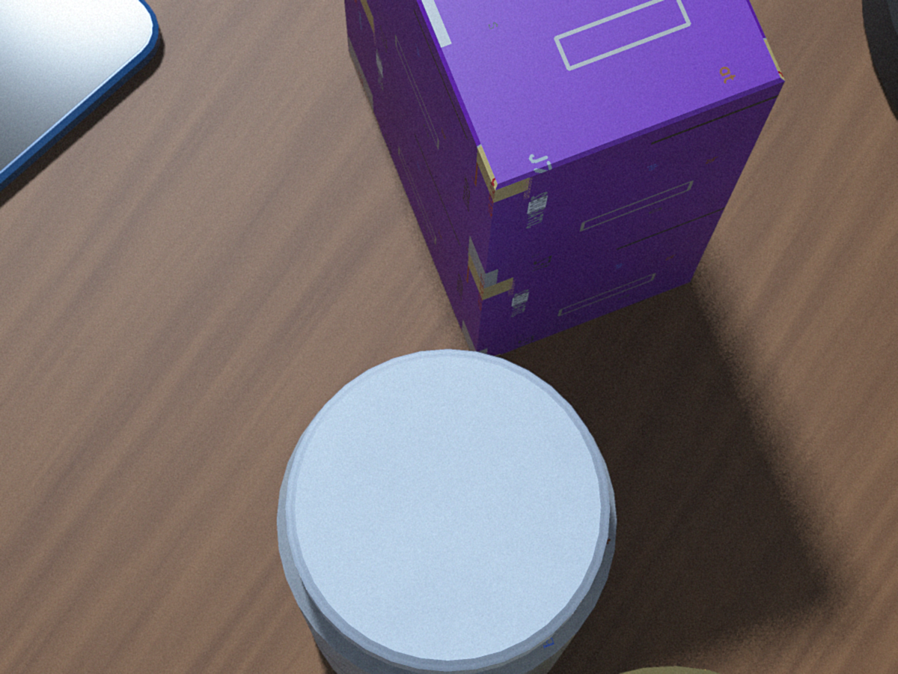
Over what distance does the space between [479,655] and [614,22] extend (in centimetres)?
12.6

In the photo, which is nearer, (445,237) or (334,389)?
(445,237)

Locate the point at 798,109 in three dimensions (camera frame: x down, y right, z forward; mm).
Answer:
(-60, 93, 619)

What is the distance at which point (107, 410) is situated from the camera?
0.599 metres

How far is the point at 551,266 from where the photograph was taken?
0.526 meters

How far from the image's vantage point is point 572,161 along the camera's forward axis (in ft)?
1.463

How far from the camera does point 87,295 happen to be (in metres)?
0.606

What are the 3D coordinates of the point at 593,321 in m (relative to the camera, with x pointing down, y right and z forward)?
(-0.004, 0.038, 0.606)

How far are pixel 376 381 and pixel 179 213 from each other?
0.514 ft

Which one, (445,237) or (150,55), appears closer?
(445,237)

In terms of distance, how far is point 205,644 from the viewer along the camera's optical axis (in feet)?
1.924

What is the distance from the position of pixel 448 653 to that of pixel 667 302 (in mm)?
175

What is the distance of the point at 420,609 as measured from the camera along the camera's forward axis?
0.460 meters

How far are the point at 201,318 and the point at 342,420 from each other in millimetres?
145

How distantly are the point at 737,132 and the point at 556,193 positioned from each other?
1.60 inches

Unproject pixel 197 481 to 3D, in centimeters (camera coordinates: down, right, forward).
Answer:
(3.7, -6.4, 59.5)

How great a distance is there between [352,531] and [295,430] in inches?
5.41

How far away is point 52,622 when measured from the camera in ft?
1.926

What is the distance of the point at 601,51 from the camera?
450 millimetres

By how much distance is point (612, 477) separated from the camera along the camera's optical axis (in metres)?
0.597
